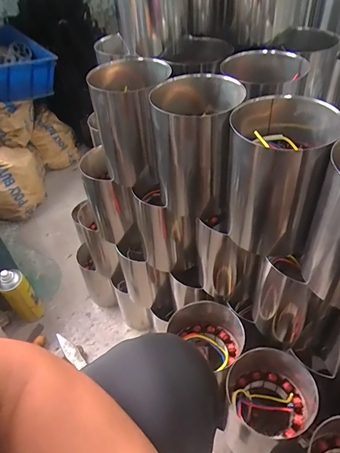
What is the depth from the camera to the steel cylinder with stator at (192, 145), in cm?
53.6
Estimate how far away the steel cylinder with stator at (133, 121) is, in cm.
59.3
